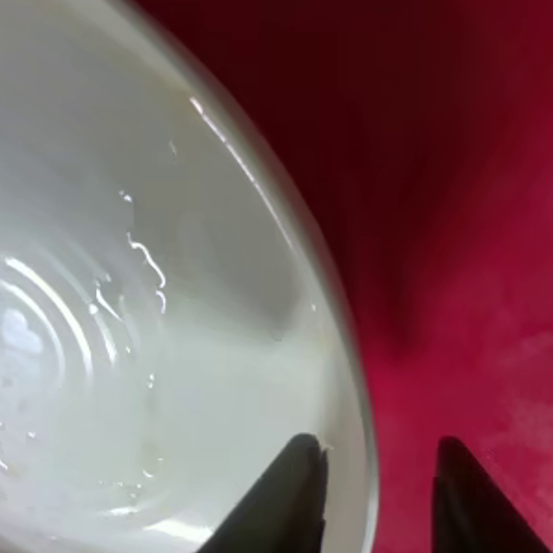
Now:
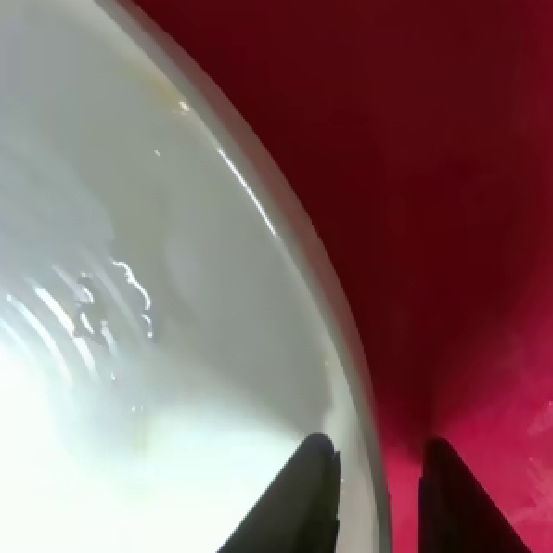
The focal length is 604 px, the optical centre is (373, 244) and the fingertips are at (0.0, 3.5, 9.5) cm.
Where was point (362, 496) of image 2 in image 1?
[352, 430]
